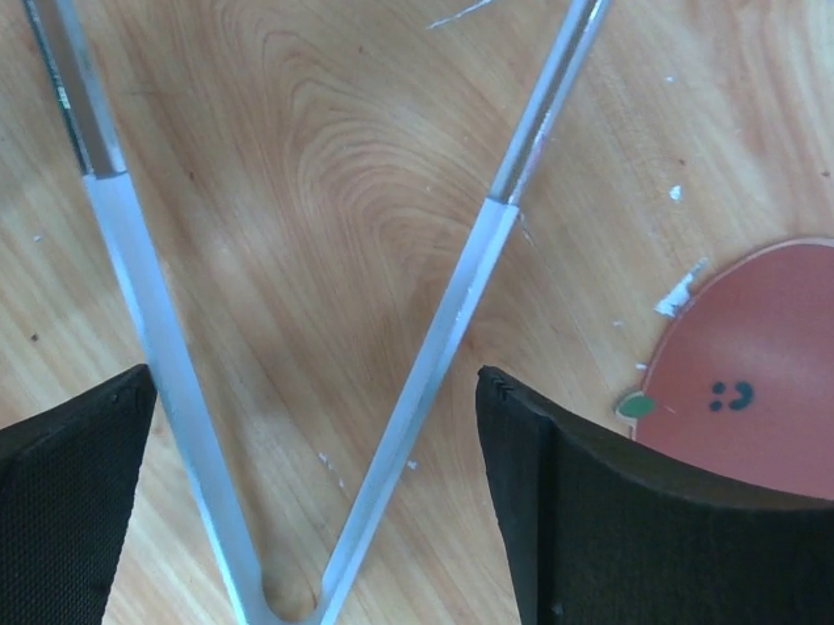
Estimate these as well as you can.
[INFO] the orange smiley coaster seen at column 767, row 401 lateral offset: Right: 0.13 meters
